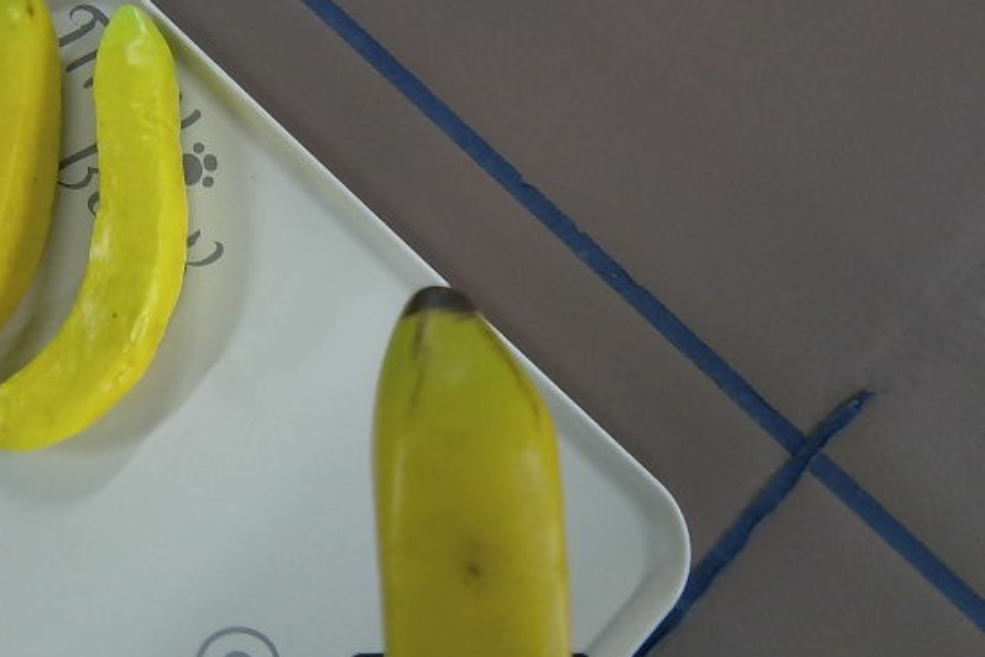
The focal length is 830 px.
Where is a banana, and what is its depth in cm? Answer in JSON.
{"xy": [466, 450], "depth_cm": 13.3}
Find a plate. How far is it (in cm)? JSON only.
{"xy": [190, 539], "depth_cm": 34.4}
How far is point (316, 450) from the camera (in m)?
0.350
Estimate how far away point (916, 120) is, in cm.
37.5
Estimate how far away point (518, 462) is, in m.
0.134
